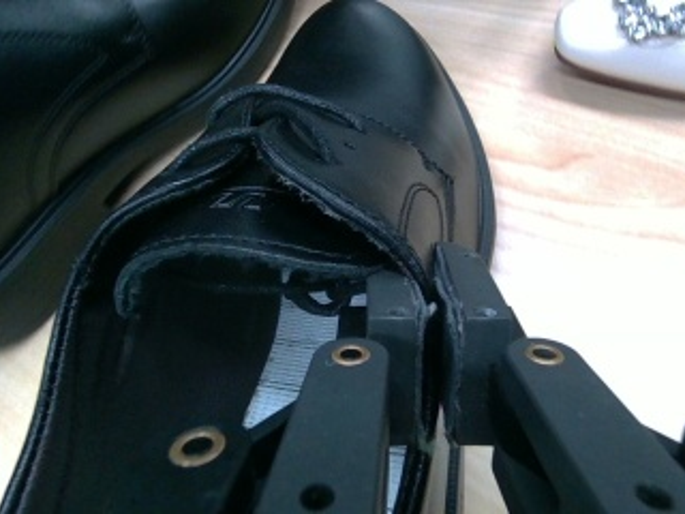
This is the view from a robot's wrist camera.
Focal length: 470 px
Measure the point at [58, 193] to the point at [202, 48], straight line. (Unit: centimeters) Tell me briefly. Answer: ~9.7 cm
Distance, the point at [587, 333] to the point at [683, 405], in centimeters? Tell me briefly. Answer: About 3.8 cm, straight-line.
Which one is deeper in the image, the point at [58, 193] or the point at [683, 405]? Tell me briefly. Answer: Looks like the point at [58, 193].
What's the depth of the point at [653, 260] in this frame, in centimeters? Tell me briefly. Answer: I'd say 17.1 cm.
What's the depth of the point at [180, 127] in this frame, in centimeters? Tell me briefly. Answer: 25.2 cm from the camera.
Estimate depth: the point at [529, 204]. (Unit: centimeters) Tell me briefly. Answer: Roughly 19.4 cm from the viewpoint.
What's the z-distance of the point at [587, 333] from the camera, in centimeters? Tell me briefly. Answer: It's 16.7 cm away.
